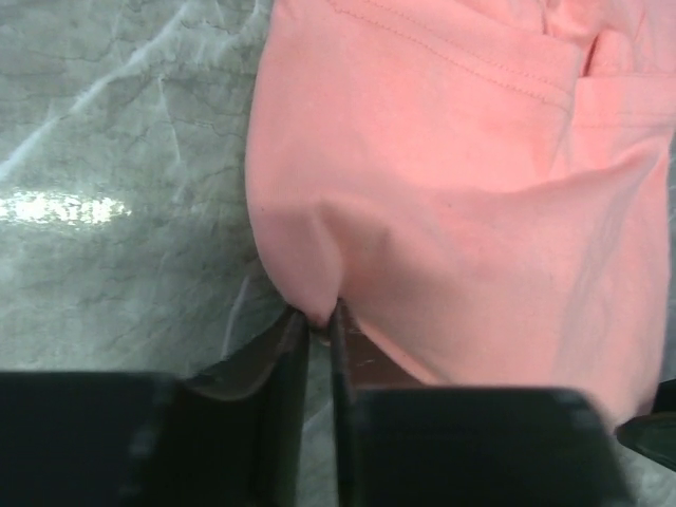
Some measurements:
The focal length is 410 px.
| relative depth the point at (653, 295) wrt the point at (475, 75) (inches) | 1.8 |
| which farther the point at (303, 295) vs the point at (428, 73) | point at (428, 73) |
| distance camera to the point at (461, 227) (inches) | 6.7 |
| the point at (461, 227) to the point at (605, 90) dist (inches) | 4.8 |
